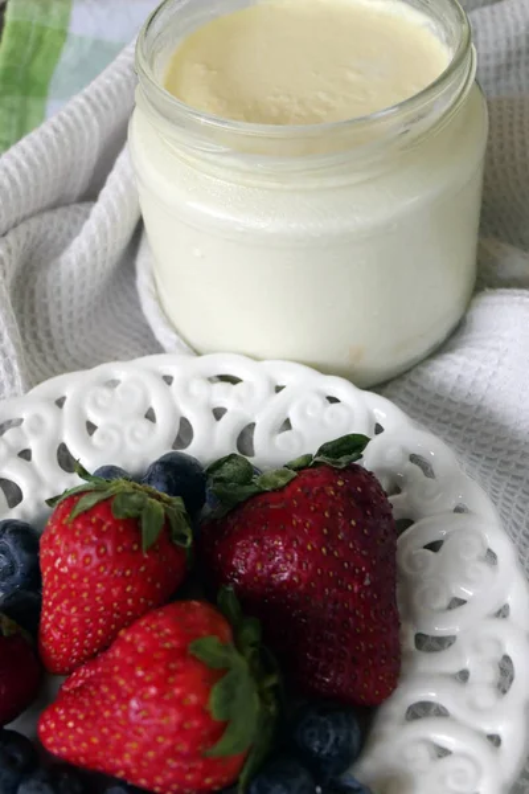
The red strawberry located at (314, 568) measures 3.2 centimetres across.
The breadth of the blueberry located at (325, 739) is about 1.4 centimetres.
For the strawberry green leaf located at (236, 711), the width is 0.8 centimetres.
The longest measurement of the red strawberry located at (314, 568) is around 5.3 centimetres.
